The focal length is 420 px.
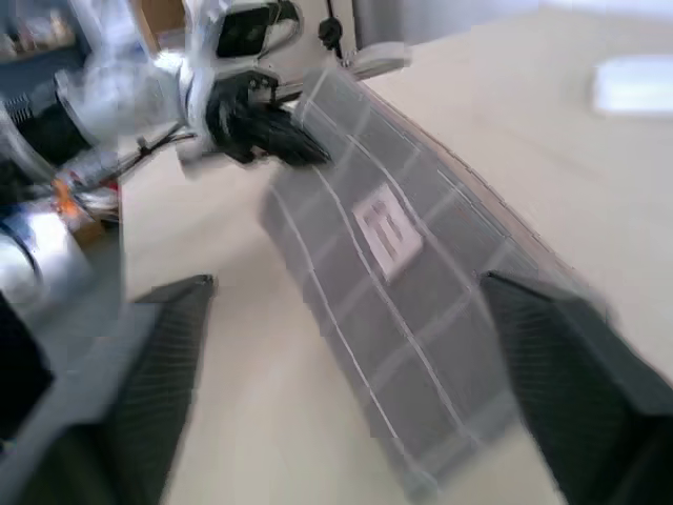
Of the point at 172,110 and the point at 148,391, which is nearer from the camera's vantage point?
the point at 148,391

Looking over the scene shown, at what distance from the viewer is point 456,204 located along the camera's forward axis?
0.187 m

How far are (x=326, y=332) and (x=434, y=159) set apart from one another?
4.81 inches

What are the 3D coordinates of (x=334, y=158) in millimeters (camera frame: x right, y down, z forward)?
(2, -59, 260)

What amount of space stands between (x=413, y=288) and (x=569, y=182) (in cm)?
22.5

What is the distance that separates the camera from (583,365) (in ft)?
0.217

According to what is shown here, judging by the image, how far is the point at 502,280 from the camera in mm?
94

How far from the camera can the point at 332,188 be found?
26.2cm

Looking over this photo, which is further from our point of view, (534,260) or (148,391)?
(534,260)

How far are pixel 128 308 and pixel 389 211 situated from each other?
166 mm

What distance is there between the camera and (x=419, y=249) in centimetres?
20.3

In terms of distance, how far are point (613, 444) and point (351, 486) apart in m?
0.165

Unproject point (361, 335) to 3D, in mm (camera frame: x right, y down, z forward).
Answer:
(17, 46, 231)

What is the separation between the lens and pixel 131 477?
60 millimetres

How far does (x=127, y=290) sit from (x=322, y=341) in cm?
19.0

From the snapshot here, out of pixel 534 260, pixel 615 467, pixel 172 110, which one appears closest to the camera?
pixel 615 467

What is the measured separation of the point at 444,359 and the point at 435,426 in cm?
3.1

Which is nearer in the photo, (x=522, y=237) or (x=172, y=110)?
(x=522, y=237)

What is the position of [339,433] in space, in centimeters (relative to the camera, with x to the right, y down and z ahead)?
(0.4, 9.8, 22.3)

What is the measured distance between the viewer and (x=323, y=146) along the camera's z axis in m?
0.266

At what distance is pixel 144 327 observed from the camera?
2.69 inches

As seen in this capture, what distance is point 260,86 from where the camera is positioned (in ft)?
0.948

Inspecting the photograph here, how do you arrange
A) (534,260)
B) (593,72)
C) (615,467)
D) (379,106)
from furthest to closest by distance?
(593,72), (379,106), (534,260), (615,467)
